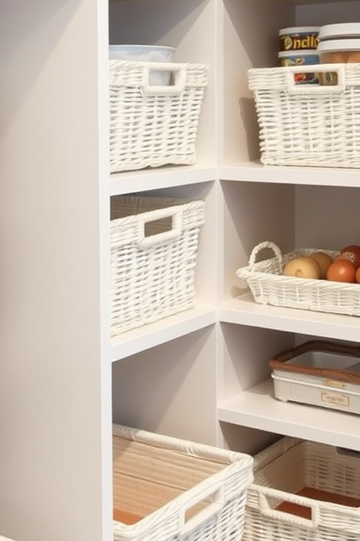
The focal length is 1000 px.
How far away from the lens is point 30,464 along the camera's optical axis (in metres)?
1.72

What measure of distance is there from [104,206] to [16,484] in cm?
52

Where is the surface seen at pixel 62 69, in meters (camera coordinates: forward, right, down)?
(1.59, -0.19, -0.32)

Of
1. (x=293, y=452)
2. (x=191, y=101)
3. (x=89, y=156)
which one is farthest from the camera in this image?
(x=293, y=452)

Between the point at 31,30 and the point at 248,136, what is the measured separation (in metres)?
0.66

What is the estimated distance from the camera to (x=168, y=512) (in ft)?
5.66

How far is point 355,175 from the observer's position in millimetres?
1846

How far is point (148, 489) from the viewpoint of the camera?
80.9 inches

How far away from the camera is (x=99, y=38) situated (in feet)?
5.05

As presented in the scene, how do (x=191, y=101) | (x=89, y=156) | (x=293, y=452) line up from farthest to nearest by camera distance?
(x=293, y=452) → (x=191, y=101) → (x=89, y=156)

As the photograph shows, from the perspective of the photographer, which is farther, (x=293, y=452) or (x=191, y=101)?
(x=293, y=452)

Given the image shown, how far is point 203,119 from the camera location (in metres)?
2.00

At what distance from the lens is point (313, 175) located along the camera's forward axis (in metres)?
1.91

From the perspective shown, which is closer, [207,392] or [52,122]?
[52,122]

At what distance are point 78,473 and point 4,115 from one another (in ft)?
2.01

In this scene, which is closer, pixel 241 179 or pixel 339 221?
pixel 241 179

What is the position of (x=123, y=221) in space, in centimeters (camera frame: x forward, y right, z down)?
(170, -10, -8)

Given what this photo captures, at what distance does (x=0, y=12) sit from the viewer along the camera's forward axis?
5.39 ft

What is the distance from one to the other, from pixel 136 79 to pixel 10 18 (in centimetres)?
24

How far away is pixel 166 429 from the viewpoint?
215 cm

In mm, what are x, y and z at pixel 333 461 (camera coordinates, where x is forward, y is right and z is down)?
(2325, 348, 433)

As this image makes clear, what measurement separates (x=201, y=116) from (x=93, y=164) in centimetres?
49

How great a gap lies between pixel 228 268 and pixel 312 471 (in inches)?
22.8
